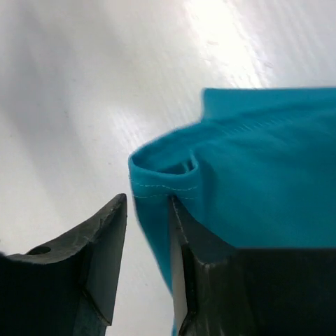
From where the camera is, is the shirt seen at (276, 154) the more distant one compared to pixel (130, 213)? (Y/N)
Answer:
N
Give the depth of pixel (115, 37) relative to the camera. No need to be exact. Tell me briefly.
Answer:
Around 213 millimeters.
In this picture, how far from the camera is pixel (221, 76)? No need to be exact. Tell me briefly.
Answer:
Approximately 189 millimeters.
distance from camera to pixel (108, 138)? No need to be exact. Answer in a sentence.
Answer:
I'd say 231 millimeters.
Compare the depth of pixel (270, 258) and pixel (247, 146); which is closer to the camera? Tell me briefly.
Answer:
Should be pixel (270, 258).
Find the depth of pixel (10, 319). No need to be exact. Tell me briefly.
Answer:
39 millimeters.
